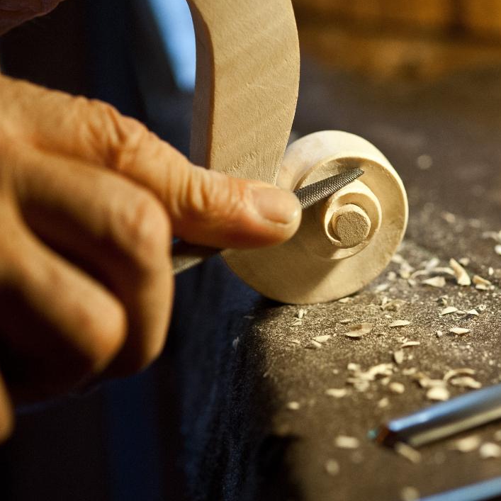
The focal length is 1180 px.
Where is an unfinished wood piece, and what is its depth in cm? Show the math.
Location: (330, 224)
Edge pixels: (283, 300), (377, 149)
Size in the image = √((377 − 283)² + (300 − 149)²) = 178 px
Real size ≈ 4.9 cm
Distance from the camera = focal length × real size ÷ size in the image = 1180 × 4.9 ÷ 178 = 32.5 cm
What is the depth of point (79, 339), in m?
0.255
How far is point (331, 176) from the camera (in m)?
0.319
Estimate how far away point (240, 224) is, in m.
0.285
